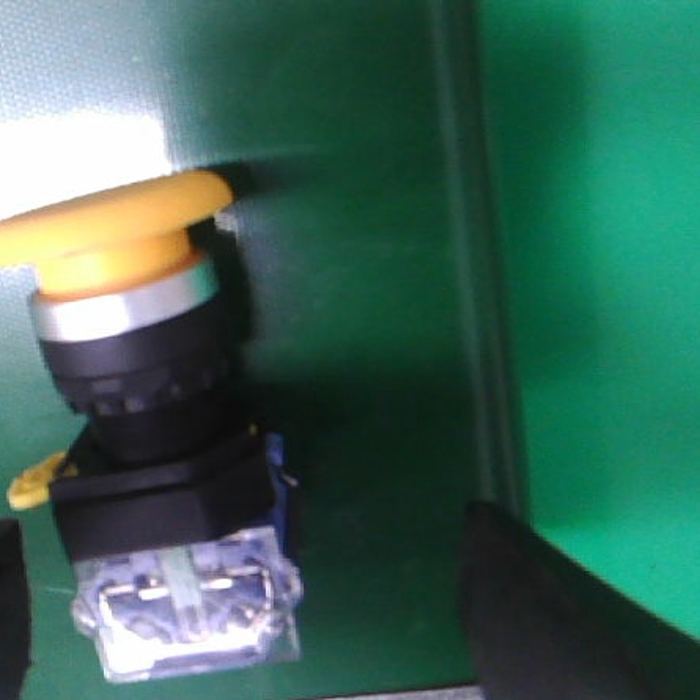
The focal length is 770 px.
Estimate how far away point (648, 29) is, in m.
0.185
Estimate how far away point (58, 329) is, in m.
0.115
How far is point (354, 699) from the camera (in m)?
0.158
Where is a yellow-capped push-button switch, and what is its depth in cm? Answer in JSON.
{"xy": [117, 239], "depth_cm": 10.9}
